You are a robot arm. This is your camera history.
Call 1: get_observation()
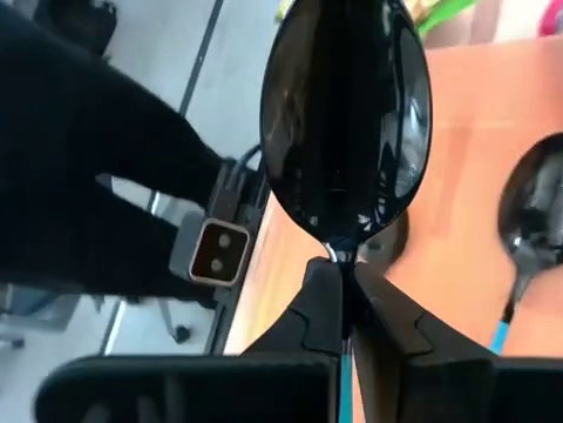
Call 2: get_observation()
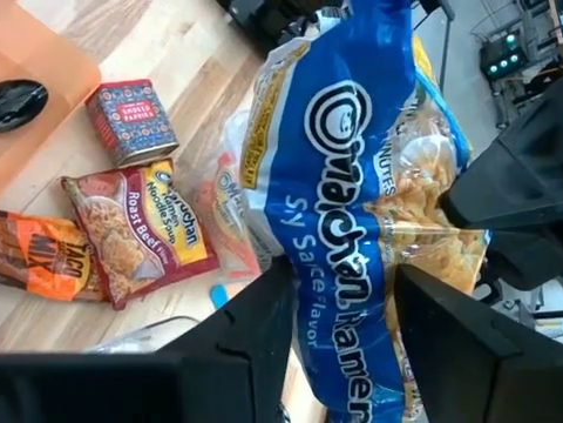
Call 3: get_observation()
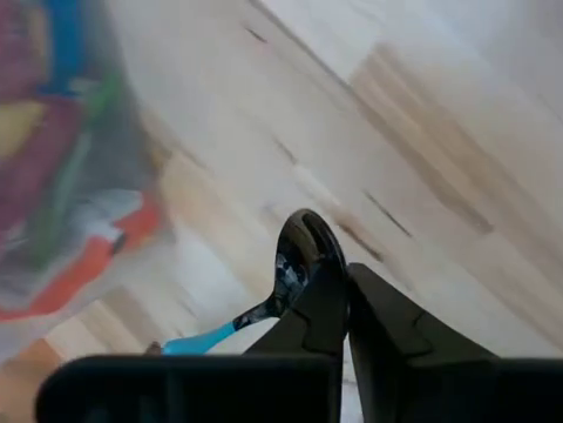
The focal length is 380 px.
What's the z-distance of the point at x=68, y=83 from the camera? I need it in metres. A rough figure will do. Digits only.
0.21
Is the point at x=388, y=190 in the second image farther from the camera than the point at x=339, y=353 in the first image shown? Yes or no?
yes
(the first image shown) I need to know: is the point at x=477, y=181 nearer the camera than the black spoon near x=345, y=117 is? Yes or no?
no
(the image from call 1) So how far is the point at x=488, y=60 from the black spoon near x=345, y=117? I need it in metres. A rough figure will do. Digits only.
0.13
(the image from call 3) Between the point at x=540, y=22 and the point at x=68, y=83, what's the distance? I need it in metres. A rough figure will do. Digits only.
0.22
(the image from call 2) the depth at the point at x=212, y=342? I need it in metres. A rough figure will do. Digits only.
0.06
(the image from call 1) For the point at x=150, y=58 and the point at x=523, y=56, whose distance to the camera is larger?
point at x=150, y=58
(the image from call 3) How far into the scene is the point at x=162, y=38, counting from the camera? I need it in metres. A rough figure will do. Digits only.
0.21
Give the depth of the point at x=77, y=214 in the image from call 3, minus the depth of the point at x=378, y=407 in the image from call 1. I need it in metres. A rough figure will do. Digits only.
0.14
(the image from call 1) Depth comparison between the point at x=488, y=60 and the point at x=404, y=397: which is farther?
point at x=488, y=60
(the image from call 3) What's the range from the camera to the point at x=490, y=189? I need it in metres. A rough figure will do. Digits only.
0.15
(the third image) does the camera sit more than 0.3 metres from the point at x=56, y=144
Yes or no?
no
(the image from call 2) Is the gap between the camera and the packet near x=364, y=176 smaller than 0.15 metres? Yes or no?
yes
